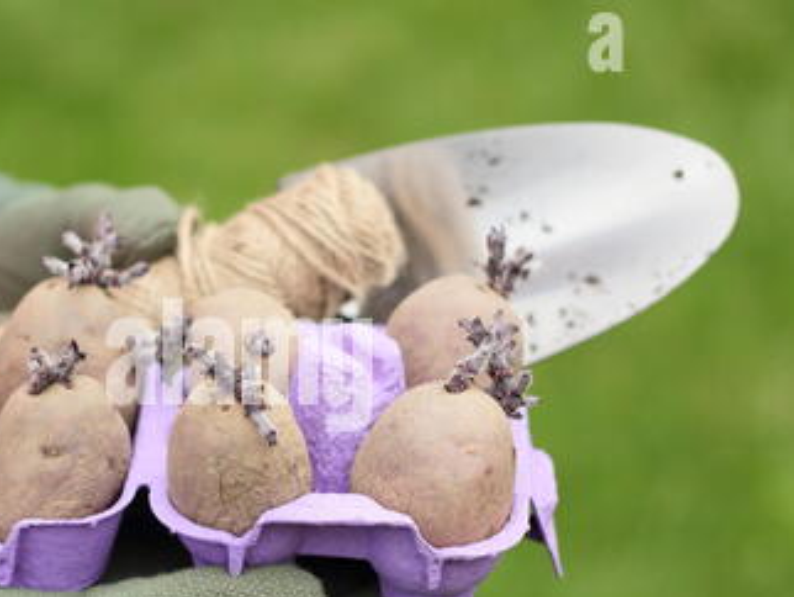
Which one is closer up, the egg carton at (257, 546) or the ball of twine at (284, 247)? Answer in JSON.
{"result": "egg carton"}
